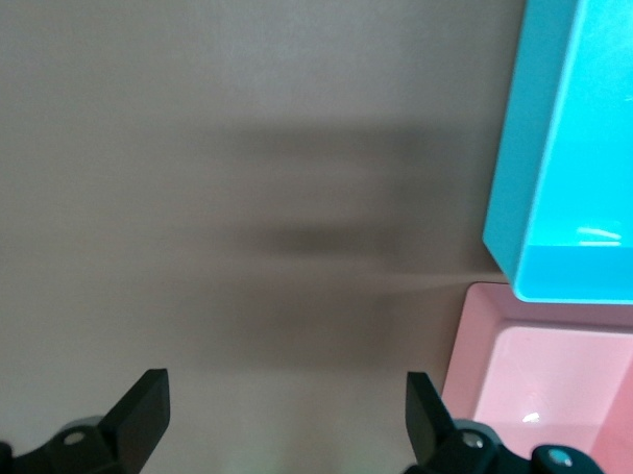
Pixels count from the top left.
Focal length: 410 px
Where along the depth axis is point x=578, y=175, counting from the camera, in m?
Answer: About 0.399 m
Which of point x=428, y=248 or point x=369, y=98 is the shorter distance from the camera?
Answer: Point x=369, y=98
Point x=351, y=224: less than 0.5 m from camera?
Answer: Yes
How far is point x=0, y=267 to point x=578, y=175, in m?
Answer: About 0.612 m
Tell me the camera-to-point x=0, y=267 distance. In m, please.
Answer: About 0.434 m
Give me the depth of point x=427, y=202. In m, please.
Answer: About 0.408 m
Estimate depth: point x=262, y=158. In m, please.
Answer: About 0.391 m
